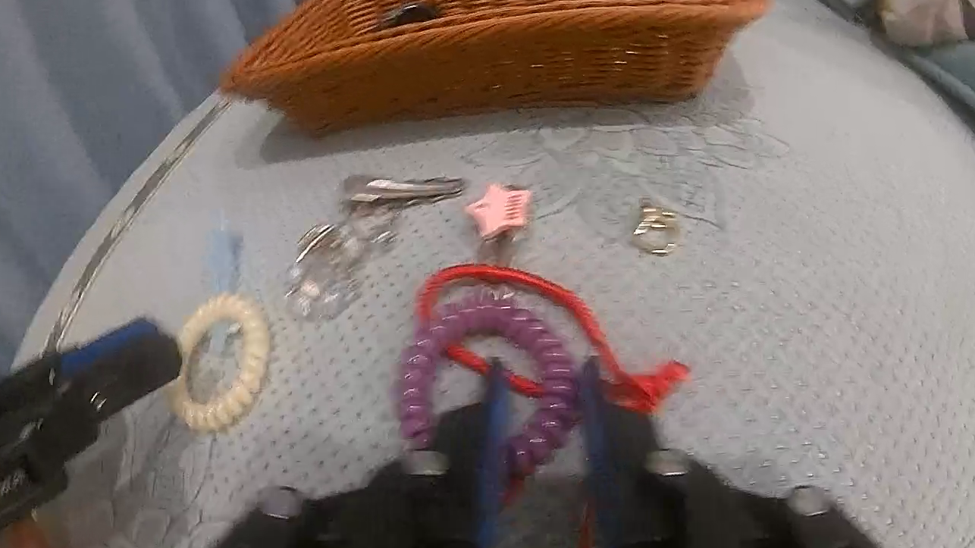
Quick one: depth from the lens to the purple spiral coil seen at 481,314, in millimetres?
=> 143 millimetres
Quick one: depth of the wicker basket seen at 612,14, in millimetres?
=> 162 millimetres
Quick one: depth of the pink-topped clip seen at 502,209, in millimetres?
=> 166 millimetres
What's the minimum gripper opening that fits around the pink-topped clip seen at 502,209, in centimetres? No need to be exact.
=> 2 centimetres
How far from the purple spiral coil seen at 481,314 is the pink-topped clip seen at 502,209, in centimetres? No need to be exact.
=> 4 centimetres
